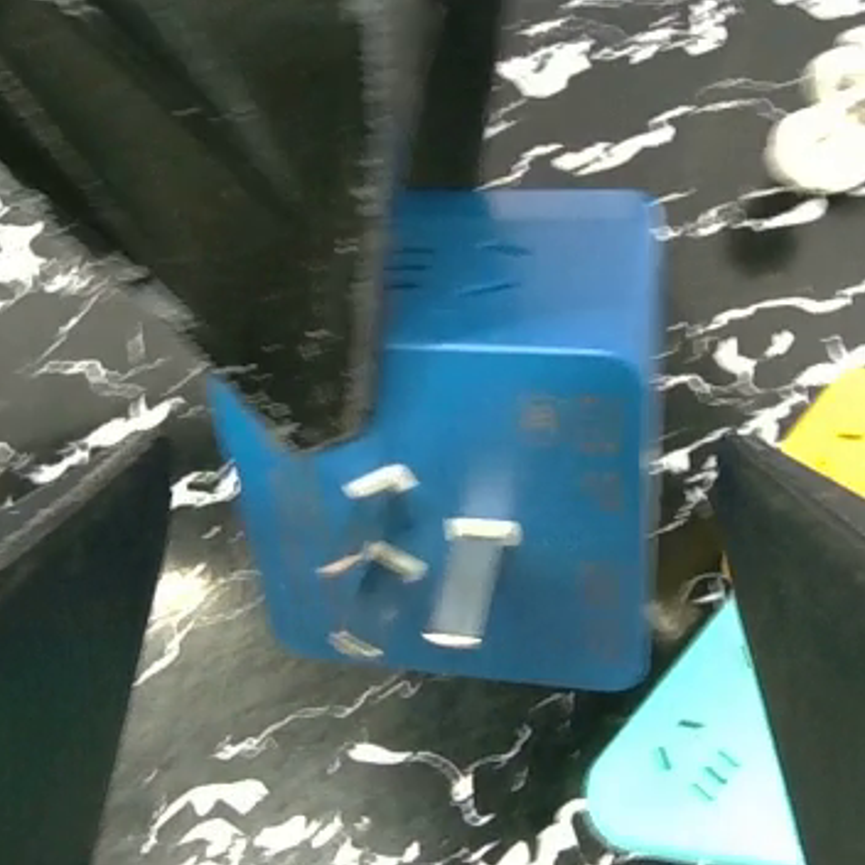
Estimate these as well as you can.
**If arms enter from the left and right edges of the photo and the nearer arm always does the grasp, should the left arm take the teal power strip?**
no

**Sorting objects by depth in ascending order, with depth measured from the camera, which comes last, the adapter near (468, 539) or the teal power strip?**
the teal power strip

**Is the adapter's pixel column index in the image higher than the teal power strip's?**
no

